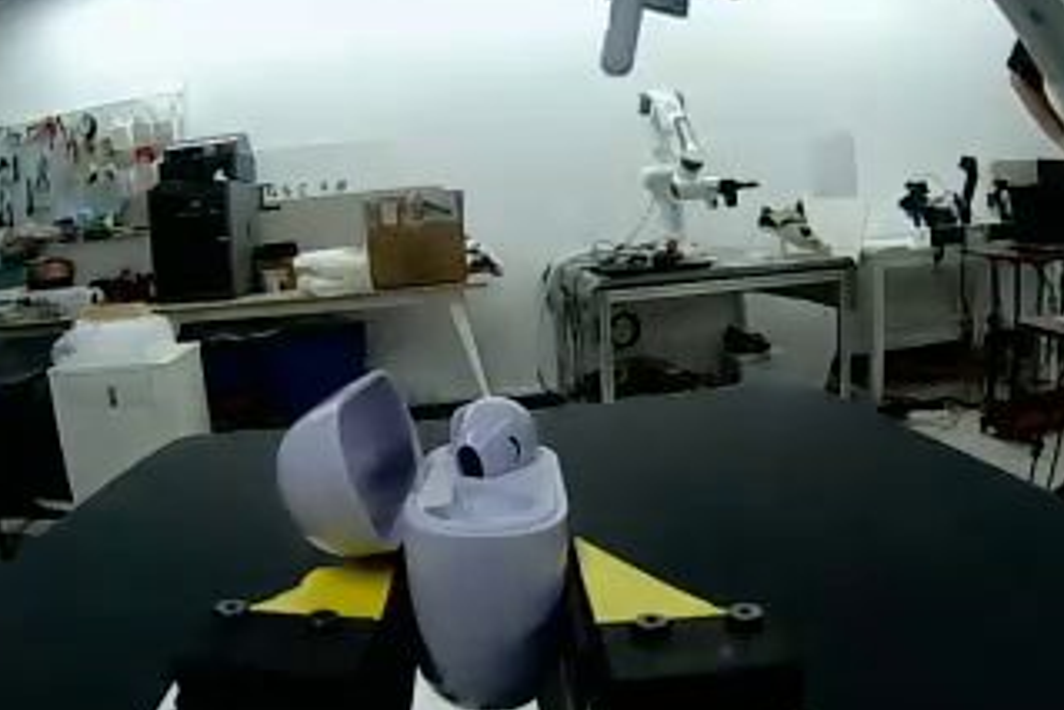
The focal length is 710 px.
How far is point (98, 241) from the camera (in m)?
3.00
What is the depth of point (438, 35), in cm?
309.4
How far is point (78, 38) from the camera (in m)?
3.04
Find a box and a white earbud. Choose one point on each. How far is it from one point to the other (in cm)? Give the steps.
Box: pixel (418, 225), depth: about 247.1 cm
White earbud: pixel (491, 435), depth: about 11.2 cm
Gap across the image: about 36.6 cm
Depth gap = 247.1 - 11.2 = 235.9 cm
Straight-line distance = sqrt(gap across the image^2 + depth gap^2) = sqrt(36.6^2 + 235.9^2) = 238.7 cm
